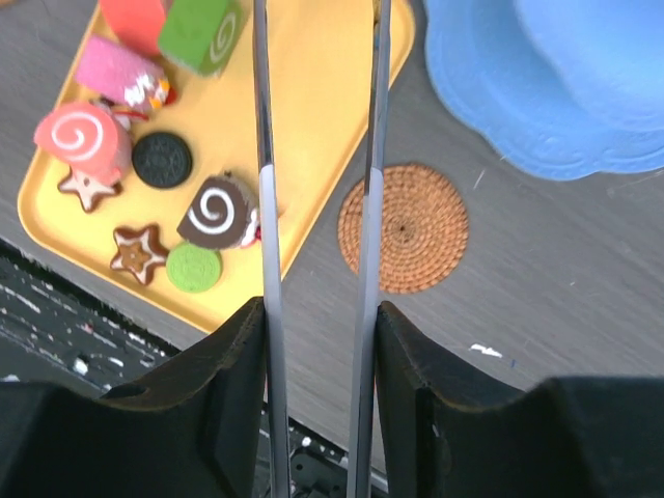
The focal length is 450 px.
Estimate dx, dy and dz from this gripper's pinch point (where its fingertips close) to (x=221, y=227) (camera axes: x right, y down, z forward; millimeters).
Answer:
(-80, -36, 191)

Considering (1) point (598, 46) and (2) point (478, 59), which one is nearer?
(1) point (598, 46)

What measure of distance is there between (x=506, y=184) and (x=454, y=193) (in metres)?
0.044

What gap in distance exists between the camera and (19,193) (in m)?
0.358

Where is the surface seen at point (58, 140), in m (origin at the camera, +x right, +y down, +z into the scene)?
(-0.198, -0.079, 0.322)

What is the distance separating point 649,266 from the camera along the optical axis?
38.0 cm

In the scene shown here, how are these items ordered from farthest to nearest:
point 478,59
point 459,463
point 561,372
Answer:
point 561,372 → point 478,59 → point 459,463

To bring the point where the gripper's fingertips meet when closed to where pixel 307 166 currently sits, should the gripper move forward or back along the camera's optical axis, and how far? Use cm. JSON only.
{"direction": "forward", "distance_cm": 21.6}

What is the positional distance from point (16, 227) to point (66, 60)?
0.146m

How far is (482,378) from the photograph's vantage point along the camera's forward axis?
0.267 ft

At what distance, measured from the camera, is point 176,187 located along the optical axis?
1.176 feet

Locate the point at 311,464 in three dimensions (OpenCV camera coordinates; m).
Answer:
(-0.019, 0.198, 0.408)

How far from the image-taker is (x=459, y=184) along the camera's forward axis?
369mm

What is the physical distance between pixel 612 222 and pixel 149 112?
0.390 metres

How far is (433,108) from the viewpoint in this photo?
14.11 inches

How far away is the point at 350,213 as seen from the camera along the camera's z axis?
37.0 centimetres

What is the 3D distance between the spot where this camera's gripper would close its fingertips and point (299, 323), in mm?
248

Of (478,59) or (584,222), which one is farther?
(584,222)

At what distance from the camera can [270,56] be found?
13.74 inches

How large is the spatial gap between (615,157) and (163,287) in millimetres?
383

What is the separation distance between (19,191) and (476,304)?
0.391 meters

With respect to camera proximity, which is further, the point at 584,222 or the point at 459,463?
the point at 584,222

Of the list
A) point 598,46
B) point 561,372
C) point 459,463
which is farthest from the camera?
point 561,372

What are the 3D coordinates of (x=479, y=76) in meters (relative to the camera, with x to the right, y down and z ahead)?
(0.114, -0.133, 0.347)

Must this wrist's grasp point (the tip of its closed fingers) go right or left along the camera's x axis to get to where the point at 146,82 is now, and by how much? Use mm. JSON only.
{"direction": "left", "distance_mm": 123}

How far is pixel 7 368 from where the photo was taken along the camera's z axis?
397 mm

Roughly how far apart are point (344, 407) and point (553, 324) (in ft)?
0.651
